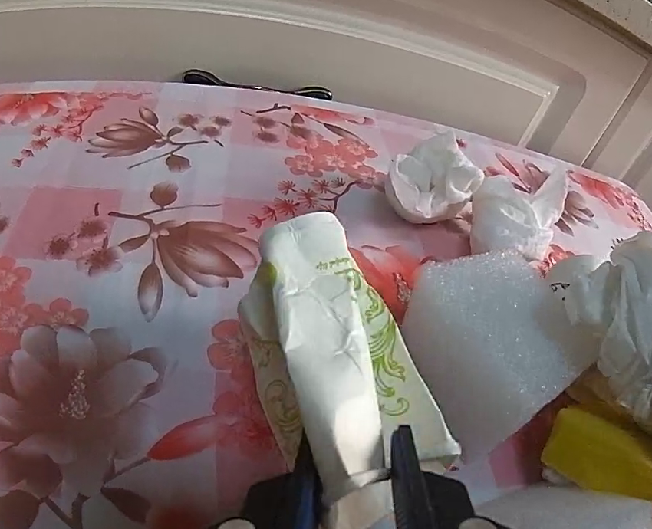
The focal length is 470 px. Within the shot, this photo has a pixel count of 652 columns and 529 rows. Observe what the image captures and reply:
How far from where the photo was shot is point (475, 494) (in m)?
0.172

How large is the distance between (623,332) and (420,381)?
0.256 ft

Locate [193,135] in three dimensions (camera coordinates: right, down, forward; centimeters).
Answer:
(-8.8, -8.8, 30.0)

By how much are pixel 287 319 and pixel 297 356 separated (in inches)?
0.46

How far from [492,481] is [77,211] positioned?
0.243 meters

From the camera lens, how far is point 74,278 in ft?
0.653

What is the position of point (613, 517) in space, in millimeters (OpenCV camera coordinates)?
(94, 80, 117)

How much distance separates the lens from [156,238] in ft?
0.750

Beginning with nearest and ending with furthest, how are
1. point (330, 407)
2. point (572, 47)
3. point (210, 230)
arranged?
point (330, 407)
point (210, 230)
point (572, 47)

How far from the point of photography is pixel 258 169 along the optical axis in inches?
11.38

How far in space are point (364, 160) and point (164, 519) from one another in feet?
0.856

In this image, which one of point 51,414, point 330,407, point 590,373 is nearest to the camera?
point 330,407

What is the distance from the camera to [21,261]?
0.650ft

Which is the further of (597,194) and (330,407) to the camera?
(597,194)

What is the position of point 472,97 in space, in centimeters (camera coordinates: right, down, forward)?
(13.7, -16.4, 42.1)

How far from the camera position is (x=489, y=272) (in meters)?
0.190

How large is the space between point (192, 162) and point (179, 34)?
152 millimetres

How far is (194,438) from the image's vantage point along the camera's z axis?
0.163 m

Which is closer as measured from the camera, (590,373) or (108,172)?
(590,373)

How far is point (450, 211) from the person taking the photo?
0.907 feet

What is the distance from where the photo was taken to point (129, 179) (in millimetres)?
257

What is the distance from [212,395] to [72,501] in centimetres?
7.0

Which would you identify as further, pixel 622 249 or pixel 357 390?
pixel 622 249
